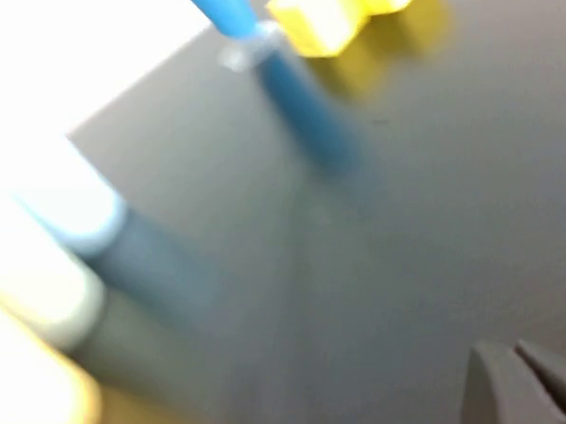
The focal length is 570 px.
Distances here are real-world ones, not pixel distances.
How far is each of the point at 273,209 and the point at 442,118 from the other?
82 mm

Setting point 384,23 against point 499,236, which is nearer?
point 499,236

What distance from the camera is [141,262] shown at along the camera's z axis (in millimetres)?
306

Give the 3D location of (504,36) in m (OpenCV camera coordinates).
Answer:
(0.090, -0.072, 0.239)

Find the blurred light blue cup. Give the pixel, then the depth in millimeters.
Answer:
(77, 212), 343 millimeters

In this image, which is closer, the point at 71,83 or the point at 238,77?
the point at 238,77

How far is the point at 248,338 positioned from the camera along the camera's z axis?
0.714ft

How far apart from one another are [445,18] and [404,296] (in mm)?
153

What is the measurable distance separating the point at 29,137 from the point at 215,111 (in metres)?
0.112

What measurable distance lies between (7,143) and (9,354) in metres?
0.127

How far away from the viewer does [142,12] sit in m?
0.565

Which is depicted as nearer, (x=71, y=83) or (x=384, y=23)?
(x=384, y=23)

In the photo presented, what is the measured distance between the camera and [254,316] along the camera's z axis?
0.223 metres

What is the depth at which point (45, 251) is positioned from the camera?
0.300 metres

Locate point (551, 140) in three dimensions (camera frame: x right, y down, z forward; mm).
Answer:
(87, -23, 189)

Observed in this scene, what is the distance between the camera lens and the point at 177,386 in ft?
0.748

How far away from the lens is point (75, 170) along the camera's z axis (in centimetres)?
34.4

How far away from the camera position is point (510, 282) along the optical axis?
16.5 cm
